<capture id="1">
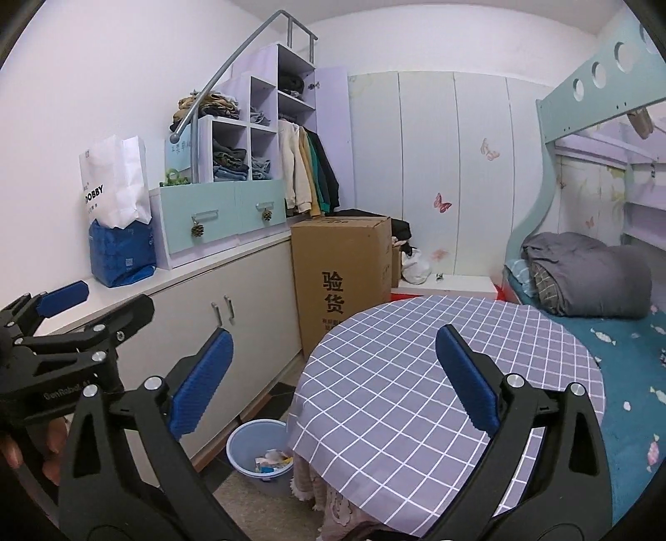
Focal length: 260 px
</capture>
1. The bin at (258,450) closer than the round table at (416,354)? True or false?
false
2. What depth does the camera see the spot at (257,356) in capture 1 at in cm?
It's roughly 111.0 cm from the lens.
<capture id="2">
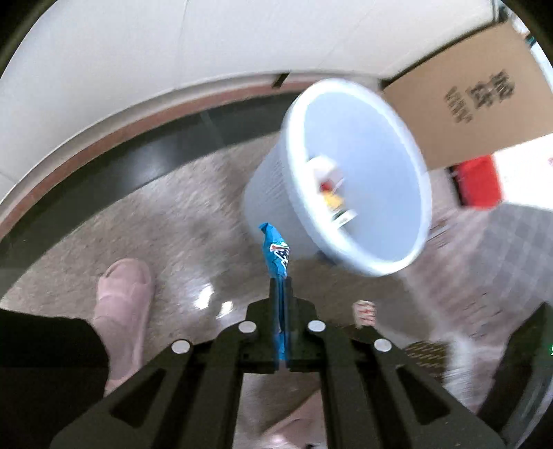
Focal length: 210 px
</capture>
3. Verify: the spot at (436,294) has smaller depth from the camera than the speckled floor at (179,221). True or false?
false
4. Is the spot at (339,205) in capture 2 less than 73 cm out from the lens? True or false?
true
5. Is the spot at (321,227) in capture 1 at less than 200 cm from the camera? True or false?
true
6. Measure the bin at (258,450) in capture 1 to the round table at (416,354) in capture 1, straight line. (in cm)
Estimated: 77.4 cm.
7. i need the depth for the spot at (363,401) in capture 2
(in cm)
Approximately 4.1 cm.
